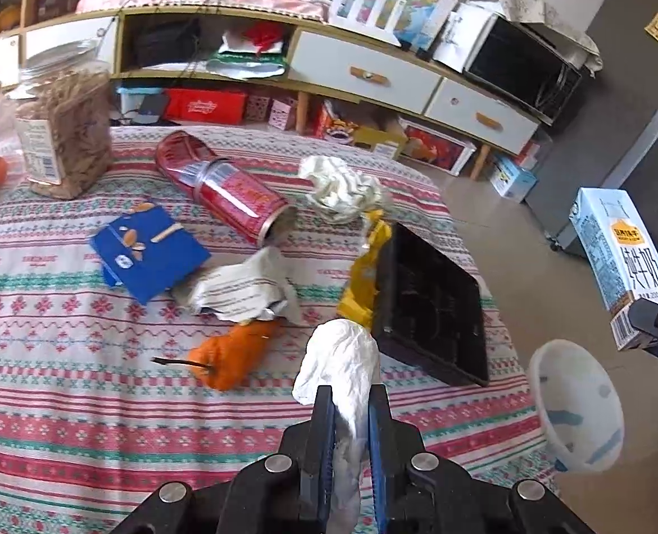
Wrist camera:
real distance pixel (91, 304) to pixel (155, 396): 0.093 m.
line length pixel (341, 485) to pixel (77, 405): 0.194 m.
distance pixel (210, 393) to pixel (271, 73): 0.963 m.
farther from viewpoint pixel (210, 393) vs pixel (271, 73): Pixel (271, 73).
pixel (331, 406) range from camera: 0.094 m.
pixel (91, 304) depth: 0.222 m.
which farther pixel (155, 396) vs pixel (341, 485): Pixel (155, 396).
